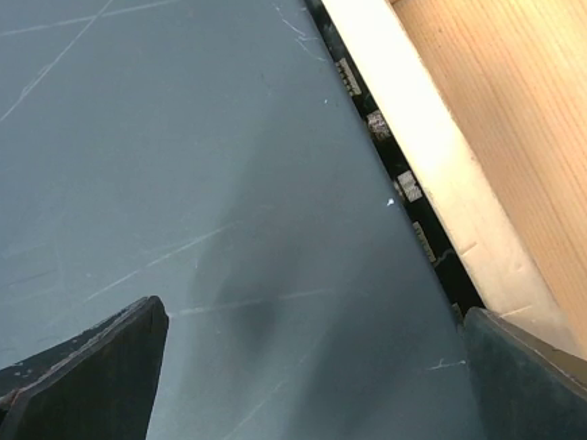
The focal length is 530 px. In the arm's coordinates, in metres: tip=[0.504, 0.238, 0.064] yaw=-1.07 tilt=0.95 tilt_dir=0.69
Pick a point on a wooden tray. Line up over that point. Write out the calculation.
Wooden tray: pixel (547, 65)
Going straight down, the gripper lands at: (318, 318)
Offset right in the picture ≈ 0.073 m
Offset up in the picture ≈ 0.084 m
Picture right, in the arm's axes = (cos(yaw), sin(yaw)) = (cos(-1.07), sin(-1.07)) = (0.480, -0.877)
Picture up, in the arm's axes = (-sin(yaw), cos(yaw)) = (0.877, 0.480)
Move = offset right · picture right + offset up · picture up = 0.073 · (0.480, -0.877) + 0.084 · (0.877, 0.480) = (0.109, -0.024) m
Target = tip + move = (0.504, 0.238) + (0.109, -0.024) = (0.613, 0.214) m
Length of the move = √(0.109² + (-0.024)²) = 0.112 m
Lined up to begin with (within 0.02 m)? 0.112 ≥ 0.02, so no
